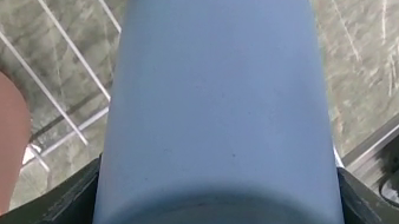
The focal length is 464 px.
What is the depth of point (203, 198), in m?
0.091
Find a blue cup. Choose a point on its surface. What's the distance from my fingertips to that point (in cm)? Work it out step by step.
Where the fingertips would meet: pixel (225, 174), depth ≈ 14.9 cm
Blue cup: pixel (216, 140), depth ≈ 9.8 cm
Forward = object depth - fingertip depth = 9.8 - 14.9 = -5.1 cm
Right of the fingertips ≈ 0.0 cm
Down from the fingertips ≈ -1.3 cm
Distance = √(forward² + right² + down²) = √((-5.1)² + 0.0² + (-1.3)²) = 5.3 cm
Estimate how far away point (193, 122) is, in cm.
10.2
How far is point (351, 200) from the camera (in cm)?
11.4
